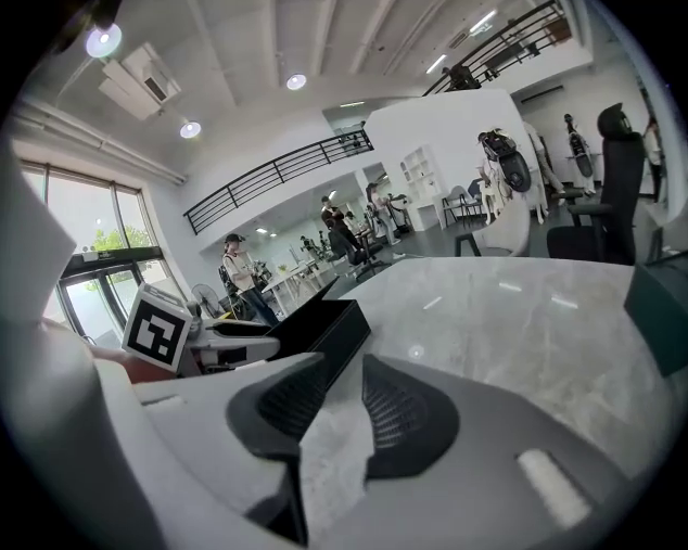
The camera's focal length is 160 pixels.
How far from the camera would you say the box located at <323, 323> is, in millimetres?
430 millimetres
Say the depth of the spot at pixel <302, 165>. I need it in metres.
4.268 metres
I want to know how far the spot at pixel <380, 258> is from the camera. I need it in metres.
3.374 metres
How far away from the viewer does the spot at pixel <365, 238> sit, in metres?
2.348 metres
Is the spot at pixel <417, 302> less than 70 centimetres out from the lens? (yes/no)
Yes
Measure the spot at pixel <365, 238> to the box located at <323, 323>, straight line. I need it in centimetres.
206.4 centimetres
